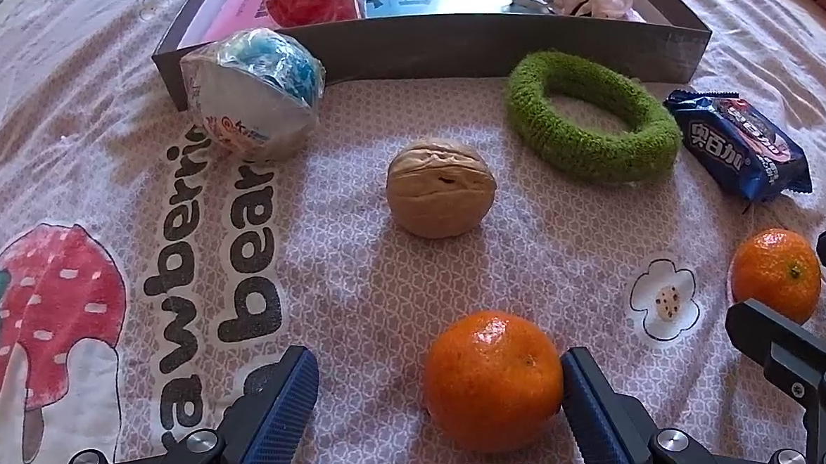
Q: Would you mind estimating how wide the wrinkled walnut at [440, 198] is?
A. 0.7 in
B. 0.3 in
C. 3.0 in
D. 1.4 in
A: D
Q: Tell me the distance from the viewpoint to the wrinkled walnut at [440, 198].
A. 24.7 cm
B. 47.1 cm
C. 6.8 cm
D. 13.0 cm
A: D
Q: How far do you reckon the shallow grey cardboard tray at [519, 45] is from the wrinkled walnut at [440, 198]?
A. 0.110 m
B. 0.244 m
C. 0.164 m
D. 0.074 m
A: A
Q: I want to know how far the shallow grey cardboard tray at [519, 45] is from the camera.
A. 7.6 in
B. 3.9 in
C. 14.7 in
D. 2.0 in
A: A
